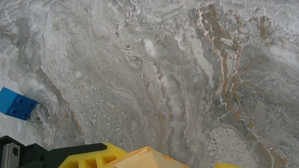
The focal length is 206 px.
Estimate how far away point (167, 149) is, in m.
0.21
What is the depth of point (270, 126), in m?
0.19
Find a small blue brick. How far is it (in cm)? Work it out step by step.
Position in the image: (14, 103)
Edge pixels: (10, 115), (19, 94)
Span in the image = sqrt((19 - 10)**2 + (115 - 94)**2) = 23 px
Physical span ~ 3.1 cm
Depth = focal length * physical span / span in the image = 206 * 3.1 / 23 = 27.8 cm
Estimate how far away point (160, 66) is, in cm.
25.4
